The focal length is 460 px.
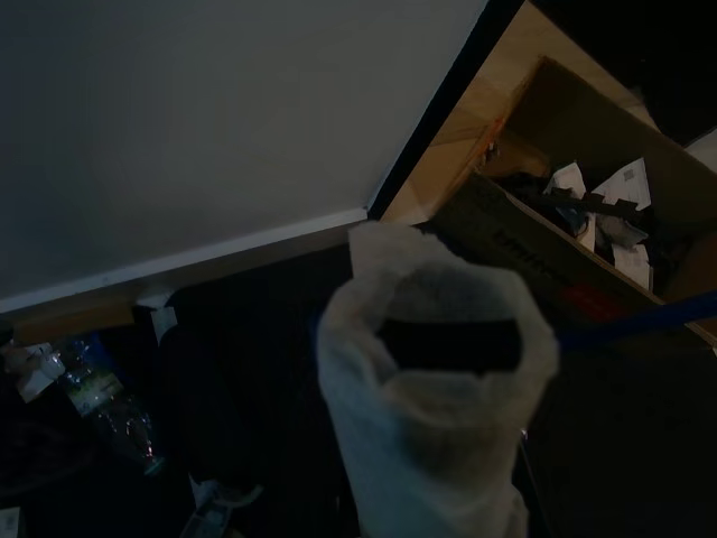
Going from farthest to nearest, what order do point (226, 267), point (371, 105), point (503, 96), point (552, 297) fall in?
point (503, 96) → point (552, 297) → point (226, 267) → point (371, 105)

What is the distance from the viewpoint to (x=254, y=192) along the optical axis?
48.3 cm

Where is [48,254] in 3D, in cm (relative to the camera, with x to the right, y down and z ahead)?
(-30.3, -1.2, 43.9)

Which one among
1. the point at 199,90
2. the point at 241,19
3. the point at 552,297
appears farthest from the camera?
the point at 552,297

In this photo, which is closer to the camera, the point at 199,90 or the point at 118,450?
the point at 199,90

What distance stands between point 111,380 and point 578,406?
25.88 inches

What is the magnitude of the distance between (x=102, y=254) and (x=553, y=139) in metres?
0.745

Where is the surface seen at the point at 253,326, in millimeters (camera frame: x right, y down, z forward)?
(-150, 82, 632)

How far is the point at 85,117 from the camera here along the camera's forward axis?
0.294 metres

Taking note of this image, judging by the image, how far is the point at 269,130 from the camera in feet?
1.267

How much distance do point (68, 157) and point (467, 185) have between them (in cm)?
48.6

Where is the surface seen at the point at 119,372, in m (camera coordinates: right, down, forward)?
(-0.298, 0.129, 0.557)

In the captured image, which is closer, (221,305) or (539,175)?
(221,305)

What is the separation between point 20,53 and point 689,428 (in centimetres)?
94.5

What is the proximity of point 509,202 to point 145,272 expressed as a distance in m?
0.473

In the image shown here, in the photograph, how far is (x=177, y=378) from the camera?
0.572 metres

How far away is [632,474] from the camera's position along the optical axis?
0.683 meters

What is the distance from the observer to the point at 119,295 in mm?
568

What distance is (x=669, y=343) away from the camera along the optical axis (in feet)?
2.168

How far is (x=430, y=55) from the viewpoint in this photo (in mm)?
375

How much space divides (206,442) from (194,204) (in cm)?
29.3

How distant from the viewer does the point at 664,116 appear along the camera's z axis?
3.151ft

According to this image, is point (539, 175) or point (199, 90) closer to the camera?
point (199, 90)
